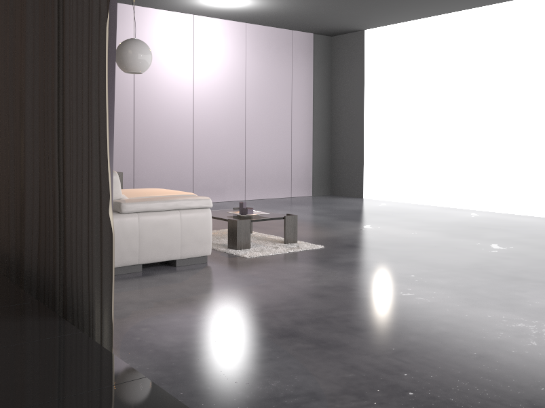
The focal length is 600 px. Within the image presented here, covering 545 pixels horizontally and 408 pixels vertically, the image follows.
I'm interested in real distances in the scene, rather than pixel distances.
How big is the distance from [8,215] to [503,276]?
3.39m

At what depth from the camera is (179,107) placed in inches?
367

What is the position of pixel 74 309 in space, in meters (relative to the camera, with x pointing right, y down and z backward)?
(-0.85, 0.45, -2.67)

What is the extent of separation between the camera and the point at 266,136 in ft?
34.0

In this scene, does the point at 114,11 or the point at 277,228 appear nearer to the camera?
the point at 114,11

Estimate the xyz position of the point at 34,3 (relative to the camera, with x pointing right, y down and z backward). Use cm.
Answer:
(-122, -103, -304)

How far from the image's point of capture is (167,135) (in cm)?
924

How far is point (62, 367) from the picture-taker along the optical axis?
185cm

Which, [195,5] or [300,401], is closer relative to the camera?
[300,401]

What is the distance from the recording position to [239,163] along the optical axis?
1009 centimetres

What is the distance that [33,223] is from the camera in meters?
3.14

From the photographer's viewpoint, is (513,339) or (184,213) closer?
(513,339)

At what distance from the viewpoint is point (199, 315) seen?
3.46 m

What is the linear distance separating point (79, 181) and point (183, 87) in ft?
22.9

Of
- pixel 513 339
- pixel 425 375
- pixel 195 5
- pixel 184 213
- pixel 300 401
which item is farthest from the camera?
pixel 195 5

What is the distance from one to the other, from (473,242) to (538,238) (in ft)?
2.79

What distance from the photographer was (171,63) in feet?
30.1

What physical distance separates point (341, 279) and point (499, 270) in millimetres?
1315

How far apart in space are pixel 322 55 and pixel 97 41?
9.04 meters

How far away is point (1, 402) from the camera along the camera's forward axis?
1.61m

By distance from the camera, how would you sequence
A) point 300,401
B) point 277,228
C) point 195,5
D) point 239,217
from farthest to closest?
point 195,5 → point 277,228 → point 239,217 → point 300,401

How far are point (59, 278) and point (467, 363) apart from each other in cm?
191

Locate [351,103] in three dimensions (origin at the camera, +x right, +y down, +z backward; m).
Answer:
(1.44, -1.83, -10.81)
